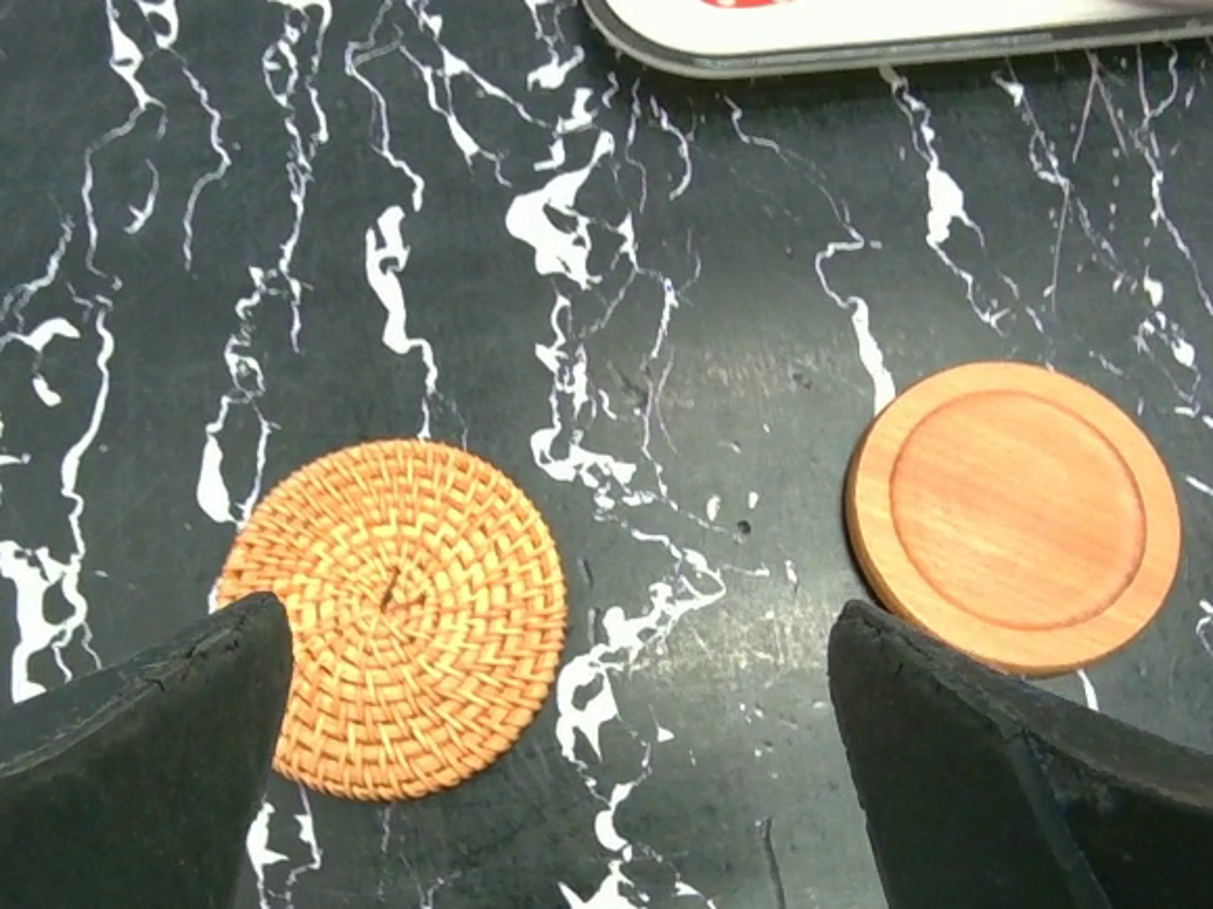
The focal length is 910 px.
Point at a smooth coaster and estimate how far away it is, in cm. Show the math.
Pixel: (1009, 485)
Edges: (870, 428), (1164, 600)
Size in the image = √((1164 - 870)² + (600 - 428)²) = 341 px
True size ≈ 8.9 cm
Depth = focal length × true size / size in the image = 910 × 8.9 / 341 = 23.8 cm
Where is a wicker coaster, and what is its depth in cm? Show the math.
Pixel: (400, 548)
Edges: (345, 449), (458, 782)
Size in the image = √((458 - 345)² + (782 - 449)²) = 352 px
True size ≈ 9.8 cm
Depth = focal length × true size / size in the image = 910 × 9.8 / 352 = 25.3 cm
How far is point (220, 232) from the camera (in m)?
0.291
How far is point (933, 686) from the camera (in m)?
0.108
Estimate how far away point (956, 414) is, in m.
0.257
